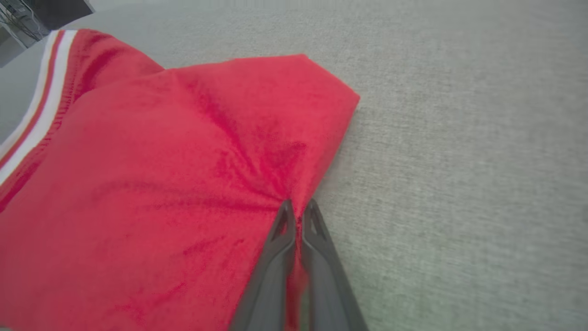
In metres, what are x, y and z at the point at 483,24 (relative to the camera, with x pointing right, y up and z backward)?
(0.147, 0.120, -0.164)

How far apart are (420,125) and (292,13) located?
7.05 inches

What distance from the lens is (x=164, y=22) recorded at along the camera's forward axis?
26.7cm

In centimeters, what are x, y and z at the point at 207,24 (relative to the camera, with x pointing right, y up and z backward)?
(-8.9, 16.8, -23.9)

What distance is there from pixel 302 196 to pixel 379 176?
0.04 m

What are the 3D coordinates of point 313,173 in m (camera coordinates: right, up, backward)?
(0.009, 0.004, -0.097)

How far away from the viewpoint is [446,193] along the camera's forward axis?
99 mm

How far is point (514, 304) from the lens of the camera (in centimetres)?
7.7

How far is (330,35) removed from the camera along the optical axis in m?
0.18

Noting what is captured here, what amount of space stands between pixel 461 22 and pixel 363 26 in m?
0.07

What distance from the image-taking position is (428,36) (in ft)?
0.53

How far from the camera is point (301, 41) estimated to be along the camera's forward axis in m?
0.18

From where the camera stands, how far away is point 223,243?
96mm

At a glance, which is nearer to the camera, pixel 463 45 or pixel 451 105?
pixel 451 105

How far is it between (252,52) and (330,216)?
0.15m

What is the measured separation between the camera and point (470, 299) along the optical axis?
0.08 metres

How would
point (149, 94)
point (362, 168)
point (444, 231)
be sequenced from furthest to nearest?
point (149, 94) → point (362, 168) → point (444, 231)

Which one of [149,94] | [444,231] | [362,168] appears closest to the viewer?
[444,231]

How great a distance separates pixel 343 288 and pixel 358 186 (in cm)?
5.7

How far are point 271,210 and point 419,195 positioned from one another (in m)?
0.07

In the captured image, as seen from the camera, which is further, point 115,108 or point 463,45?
point 463,45

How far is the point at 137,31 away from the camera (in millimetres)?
269

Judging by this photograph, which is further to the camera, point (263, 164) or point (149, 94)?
point (149, 94)
